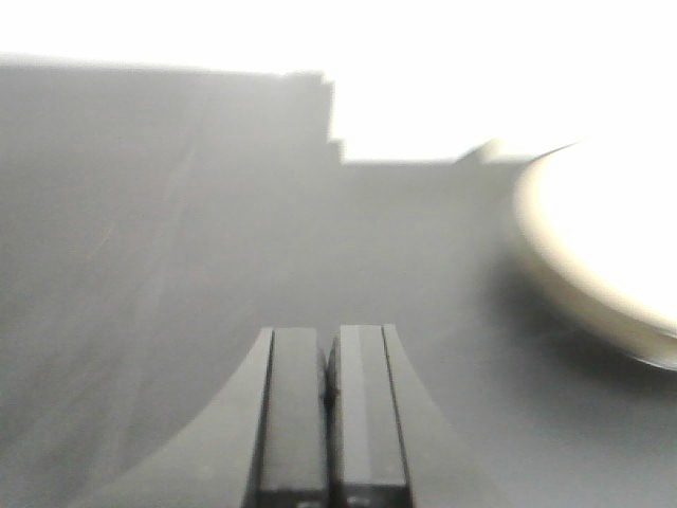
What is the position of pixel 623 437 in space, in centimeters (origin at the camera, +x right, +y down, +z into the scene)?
(19.3, 13.4, 34.2)

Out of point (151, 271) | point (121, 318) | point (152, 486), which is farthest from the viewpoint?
point (151, 271)

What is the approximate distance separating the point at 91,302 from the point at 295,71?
0.434 m

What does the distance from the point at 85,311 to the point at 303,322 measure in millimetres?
162

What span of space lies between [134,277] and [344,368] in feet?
1.183

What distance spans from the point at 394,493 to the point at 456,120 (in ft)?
1.633

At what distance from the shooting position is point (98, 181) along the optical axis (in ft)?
1.727

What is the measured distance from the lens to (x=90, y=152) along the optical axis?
0.571m

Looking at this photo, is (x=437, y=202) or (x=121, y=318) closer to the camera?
(x=121, y=318)

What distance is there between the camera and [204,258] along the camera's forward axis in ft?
1.461

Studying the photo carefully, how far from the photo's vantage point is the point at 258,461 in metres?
0.076

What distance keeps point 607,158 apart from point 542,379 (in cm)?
23.5

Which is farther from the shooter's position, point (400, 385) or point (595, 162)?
point (595, 162)

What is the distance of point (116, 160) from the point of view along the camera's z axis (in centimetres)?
56.1

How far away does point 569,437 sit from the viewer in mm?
341

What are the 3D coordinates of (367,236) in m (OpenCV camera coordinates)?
(0.038, 0.005, 0.482)

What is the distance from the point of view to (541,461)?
1.078 ft

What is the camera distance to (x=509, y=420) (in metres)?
0.348

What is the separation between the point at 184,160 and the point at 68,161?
0.388 feet

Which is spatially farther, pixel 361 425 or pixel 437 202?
pixel 437 202

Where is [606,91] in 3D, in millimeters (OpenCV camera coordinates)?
(295, -147, 557)

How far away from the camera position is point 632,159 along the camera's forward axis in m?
0.469

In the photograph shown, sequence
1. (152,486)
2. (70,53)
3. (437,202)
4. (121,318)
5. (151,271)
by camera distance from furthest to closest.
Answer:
1. (70,53)
2. (437,202)
3. (151,271)
4. (121,318)
5. (152,486)
